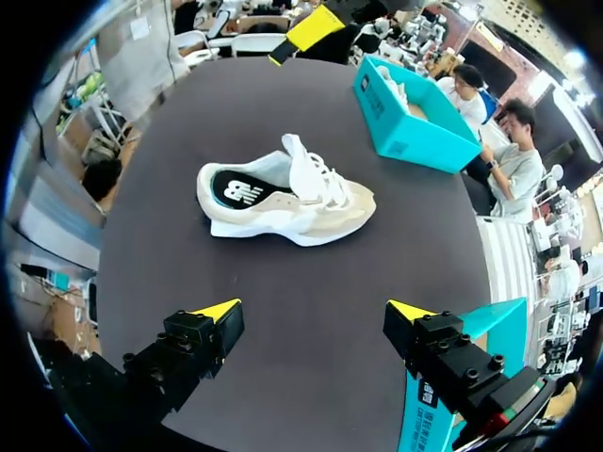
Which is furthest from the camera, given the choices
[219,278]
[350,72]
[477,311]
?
[350,72]

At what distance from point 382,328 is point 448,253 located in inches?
9.47

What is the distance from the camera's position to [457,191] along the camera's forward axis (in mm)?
472

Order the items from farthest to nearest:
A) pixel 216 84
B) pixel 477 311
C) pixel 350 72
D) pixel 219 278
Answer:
1. pixel 350 72
2. pixel 216 84
3. pixel 477 311
4. pixel 219 278

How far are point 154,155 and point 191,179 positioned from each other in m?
0.157

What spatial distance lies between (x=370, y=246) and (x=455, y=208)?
0.311 meters

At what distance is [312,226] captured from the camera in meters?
0.293

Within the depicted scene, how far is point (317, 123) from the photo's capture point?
0.445 metres

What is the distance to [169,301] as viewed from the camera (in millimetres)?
253

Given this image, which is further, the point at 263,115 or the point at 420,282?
the point at 263,115

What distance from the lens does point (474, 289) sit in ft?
1.217

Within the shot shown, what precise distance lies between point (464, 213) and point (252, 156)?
569 millimetres

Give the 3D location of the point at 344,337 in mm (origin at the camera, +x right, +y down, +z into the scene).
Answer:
(49, 175, 291)

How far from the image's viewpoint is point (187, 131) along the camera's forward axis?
0.374 meters

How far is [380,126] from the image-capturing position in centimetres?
41.7

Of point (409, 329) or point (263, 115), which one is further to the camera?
point (263, 115)

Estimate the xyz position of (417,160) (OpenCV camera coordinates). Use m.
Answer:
(0.273, -0.188, 0.450)

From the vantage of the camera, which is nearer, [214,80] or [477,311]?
[477,311]

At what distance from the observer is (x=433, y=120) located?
54.3cm

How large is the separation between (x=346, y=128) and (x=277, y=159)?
0.962 feet

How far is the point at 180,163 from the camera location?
0.341 metres

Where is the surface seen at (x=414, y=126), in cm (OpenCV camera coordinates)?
(21.1, -22.3, 34.1)

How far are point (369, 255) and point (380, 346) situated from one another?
0.551 ft
